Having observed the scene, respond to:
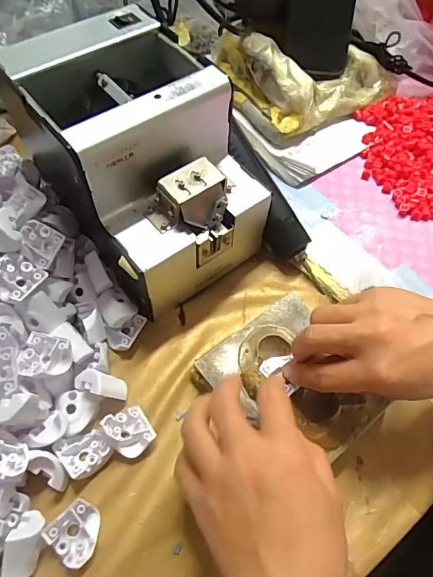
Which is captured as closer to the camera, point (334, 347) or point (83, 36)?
point (334, 347)

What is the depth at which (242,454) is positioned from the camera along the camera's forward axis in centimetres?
21.7

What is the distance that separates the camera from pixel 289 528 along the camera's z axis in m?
0.192

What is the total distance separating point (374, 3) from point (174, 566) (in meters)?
0.585

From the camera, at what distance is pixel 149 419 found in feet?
1.027

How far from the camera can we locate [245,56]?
48.3 centimetres

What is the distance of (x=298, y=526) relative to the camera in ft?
0.632

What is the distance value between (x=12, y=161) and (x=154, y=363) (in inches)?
8.96

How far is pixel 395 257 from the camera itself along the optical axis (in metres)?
0.401

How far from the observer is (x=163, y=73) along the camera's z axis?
1.195 ft

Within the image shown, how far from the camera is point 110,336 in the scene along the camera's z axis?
35.0 cm

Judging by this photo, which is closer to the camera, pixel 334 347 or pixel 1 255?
pixel 334 347

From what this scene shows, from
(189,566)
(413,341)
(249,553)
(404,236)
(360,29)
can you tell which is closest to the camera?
(249,553)

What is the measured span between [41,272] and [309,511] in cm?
24.6

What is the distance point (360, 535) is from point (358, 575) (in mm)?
23

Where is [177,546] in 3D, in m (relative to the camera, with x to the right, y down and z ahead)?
(-0.025, 0.170, 0.274)

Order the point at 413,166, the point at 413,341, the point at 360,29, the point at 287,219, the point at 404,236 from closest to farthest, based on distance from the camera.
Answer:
the point at 413,341
the point at 287,219
the point at 404,236
the point at 413,166
the point at 360,29

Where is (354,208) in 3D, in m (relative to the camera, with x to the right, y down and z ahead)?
(0.146, -0.084, 0.441)

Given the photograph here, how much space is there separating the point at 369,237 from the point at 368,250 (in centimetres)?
1.9

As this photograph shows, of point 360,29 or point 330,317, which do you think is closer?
point 330,317

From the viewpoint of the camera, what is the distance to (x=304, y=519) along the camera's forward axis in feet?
0.641

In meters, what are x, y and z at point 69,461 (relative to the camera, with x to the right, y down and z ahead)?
(-0.102, 0.120, 0.294)

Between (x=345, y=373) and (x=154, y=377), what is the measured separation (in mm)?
152
